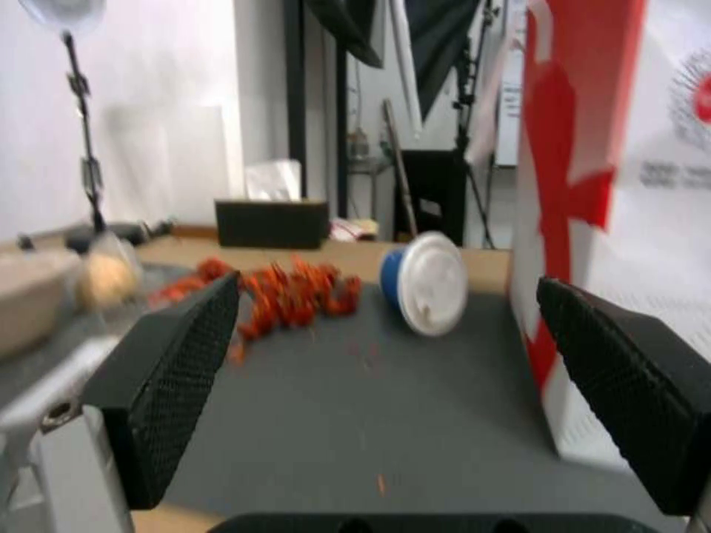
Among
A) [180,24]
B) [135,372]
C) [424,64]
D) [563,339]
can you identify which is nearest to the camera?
[135,372]

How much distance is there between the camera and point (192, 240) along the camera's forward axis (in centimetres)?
84.2

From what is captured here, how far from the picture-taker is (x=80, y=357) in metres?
0.376

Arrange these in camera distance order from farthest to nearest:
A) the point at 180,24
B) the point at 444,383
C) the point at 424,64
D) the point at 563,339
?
the point at 424,64 → the point at 180,24 → the point at 444,383 → the point at 563,339

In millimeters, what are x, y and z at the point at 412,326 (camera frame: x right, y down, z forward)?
(66, 53, 427)

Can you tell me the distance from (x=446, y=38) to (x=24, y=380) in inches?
52.87

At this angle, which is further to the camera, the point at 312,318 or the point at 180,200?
the point at 180,200

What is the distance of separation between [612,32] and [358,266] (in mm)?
500

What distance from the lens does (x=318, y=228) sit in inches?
29.76

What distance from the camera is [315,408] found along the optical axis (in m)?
0.321

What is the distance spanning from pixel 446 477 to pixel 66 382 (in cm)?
34.7

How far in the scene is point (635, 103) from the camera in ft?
0.696

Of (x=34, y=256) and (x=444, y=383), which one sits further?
(x=34, y=256)

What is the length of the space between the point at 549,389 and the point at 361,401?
6.18 inches

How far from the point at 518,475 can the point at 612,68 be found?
210 mm

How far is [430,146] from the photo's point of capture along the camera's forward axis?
271.5 centimetres

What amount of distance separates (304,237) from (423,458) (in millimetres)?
538

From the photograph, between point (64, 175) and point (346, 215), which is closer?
point (64, 175)

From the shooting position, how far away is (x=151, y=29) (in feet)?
2.725

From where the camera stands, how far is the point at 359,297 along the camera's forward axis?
0.540 m

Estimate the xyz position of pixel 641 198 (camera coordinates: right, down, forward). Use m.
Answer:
(0.178, -0.032, 0.223)

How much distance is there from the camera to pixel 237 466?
0.264 meters

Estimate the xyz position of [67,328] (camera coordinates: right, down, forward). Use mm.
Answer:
(-354, 56, 438)
